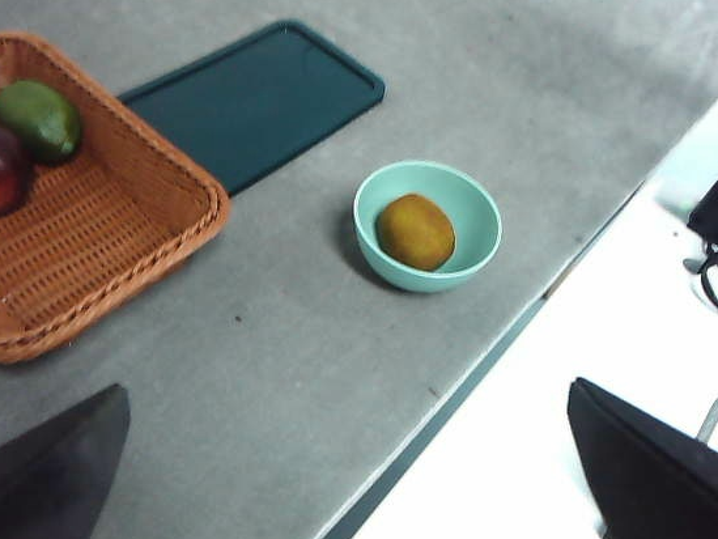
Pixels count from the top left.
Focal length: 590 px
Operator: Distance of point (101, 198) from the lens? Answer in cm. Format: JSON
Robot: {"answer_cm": 49.3}
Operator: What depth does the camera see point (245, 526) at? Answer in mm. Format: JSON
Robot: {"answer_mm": 374}
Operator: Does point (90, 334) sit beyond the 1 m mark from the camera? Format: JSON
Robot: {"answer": false}
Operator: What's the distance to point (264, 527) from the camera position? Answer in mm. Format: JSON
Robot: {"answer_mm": 375}
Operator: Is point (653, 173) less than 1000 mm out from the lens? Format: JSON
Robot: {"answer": true}
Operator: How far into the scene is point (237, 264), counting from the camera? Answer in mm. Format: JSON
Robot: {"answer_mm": 486}
